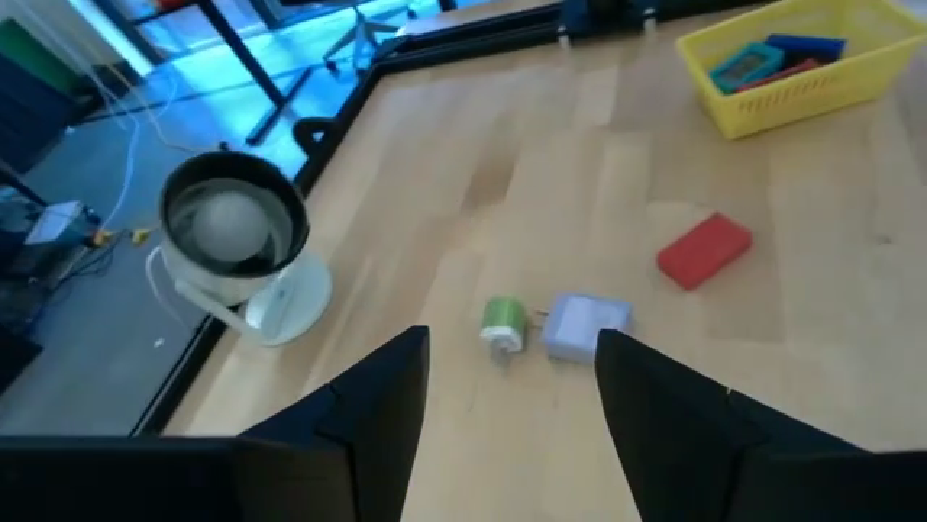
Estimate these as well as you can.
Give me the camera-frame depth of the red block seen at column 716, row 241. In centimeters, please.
~35.1 cm
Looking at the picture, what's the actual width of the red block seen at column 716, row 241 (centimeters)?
~3.6 cm
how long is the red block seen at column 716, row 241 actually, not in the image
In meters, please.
~0.065 m
